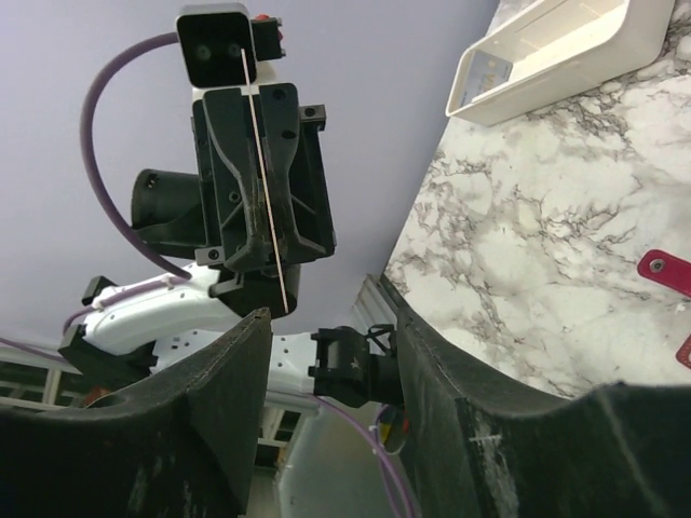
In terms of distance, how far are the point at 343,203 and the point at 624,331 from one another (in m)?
0.53

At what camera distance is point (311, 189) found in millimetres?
239

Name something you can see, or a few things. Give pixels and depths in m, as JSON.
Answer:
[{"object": "tray", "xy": [540, 53], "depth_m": 0.514}]

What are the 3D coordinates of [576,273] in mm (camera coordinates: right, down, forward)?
(208, 11, 385)

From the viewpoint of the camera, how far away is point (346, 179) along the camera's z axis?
767 millimetres

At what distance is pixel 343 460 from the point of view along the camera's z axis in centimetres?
71.7

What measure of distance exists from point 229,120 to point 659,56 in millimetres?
380

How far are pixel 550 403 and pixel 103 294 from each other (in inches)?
19.01

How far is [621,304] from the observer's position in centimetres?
33.6

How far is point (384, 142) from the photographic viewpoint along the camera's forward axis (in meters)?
0.75

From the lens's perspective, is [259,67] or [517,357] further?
[517,357]

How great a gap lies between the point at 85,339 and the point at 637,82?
59.1cm

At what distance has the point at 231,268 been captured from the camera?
21.8cm

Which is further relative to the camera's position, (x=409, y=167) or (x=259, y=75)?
(x=409, y=167)

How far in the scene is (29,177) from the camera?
24.68 inches

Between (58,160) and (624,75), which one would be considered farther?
(58,160)

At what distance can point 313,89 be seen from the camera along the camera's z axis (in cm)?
69.8

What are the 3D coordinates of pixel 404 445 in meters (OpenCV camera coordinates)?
(0.073, 0.243, 0.559)
